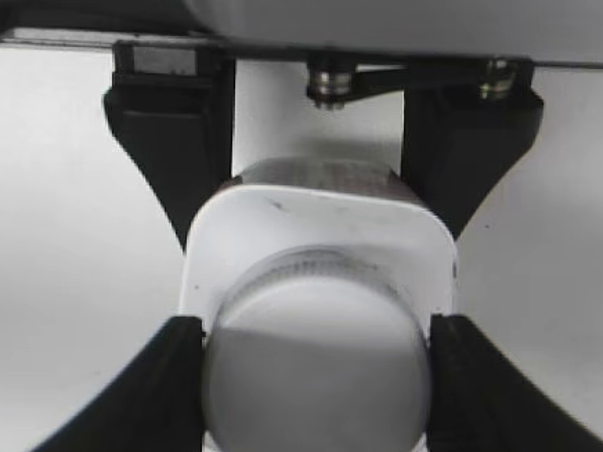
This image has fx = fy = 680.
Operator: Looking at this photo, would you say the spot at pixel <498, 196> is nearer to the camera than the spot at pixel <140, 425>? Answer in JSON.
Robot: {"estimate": false}
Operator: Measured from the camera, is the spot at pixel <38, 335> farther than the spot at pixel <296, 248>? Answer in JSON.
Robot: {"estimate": true}
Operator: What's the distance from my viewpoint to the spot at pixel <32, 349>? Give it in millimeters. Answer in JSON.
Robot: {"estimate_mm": 242}
